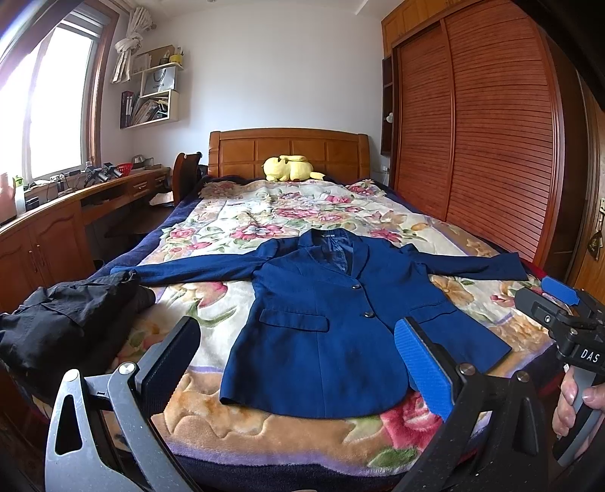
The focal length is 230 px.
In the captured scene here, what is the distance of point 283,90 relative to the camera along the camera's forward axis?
171.0cm

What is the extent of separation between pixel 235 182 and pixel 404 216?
1.260m

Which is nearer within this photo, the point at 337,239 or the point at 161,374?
the point at 161,374

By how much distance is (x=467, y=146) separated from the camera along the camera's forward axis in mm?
853

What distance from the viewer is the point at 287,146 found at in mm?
1863

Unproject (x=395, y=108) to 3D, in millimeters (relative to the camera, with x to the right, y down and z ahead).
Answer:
(792, -1173, 1482)

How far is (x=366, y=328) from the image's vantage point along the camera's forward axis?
396 millimetres

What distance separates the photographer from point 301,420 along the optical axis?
228mm

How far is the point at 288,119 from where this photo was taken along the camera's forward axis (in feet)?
6.028

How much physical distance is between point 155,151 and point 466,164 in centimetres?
244.7

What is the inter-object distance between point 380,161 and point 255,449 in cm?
236.1

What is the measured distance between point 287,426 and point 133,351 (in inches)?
11.62

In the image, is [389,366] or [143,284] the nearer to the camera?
[389,366]

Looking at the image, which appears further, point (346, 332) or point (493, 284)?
point (493, 284)

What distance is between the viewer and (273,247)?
0.687 metres

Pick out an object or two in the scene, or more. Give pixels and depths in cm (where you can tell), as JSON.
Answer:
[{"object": "yellow plush toy", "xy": [291, 168], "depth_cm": 168.7}, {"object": "headboard", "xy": [289, 150], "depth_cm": 187.1}, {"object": "floral bedspread", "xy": [235, 212], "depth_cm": 114.7}, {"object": "crumpled black garment", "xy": [64, 318]}, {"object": "slatted wardrobe", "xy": [484, 125]}]

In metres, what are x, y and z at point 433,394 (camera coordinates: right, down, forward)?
(0.052, 0.053, 0.065)

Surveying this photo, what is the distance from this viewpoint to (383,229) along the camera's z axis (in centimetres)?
94.0
